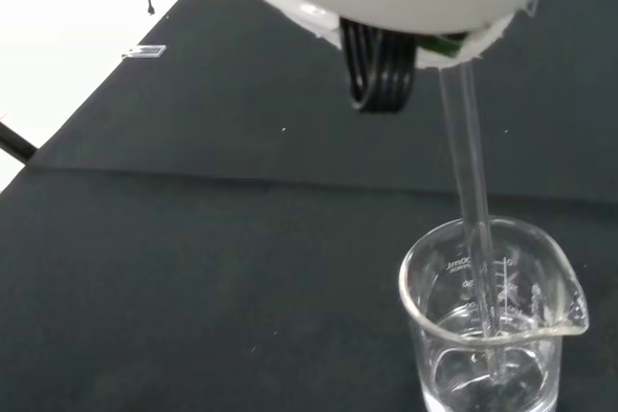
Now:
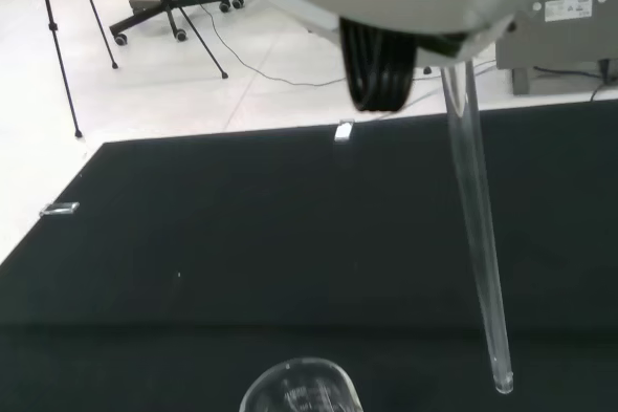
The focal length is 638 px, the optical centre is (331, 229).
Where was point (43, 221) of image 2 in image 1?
[126, 64]
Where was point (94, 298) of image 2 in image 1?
[186, 147]
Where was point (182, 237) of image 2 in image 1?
[286, 88]
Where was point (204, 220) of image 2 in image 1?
[312, 71]
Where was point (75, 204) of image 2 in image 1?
[162, 48]
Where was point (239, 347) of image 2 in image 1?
[361, 212]
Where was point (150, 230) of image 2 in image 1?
[248, 78]
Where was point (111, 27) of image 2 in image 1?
out of view
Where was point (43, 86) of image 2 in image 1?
out of view
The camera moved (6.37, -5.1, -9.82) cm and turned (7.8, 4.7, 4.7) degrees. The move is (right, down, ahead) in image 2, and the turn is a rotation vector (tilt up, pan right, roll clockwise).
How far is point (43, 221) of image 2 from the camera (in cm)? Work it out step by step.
Same point in image 1: (126, 64)
Lens distortion: small
Corrected for the turn = (126, 64) rotated by (-7.8, -4.7, -4.7) degrees = (63, 170)
Parallax in y = 170 − 221 = -51 px
Pixels from centre = 170 − 229 = -59 px
Depth = (focal length × move down − pixels from centre × move ahead) / parallax = (638 × (-5.1) − (-59) × (-9.82)) / (-51) = (-3253.8 − 579.38) / (-51) = -3833.18 / (-51) = 75.2 cm
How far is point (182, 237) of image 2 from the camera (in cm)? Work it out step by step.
Same point in image 1: (286, 88)
Lens distortion: small
Corrected for the turn = (286, 88) rotated by (-7.8, -4.7, -4.7) degrees = (227, 182)
Parallax in y = 182 − 237 = -55 px
Pixels from centre = 182 − 229 = -47 px
Depth = (focal length × move down − pixels from centre × move ahead) / parallax = (638 × (-5.1) − (-47) × (-9.82)) / (-55) = (-3253.8 − 461.54) / (-55) = -3715.34 / (-55) = 67.6 cm
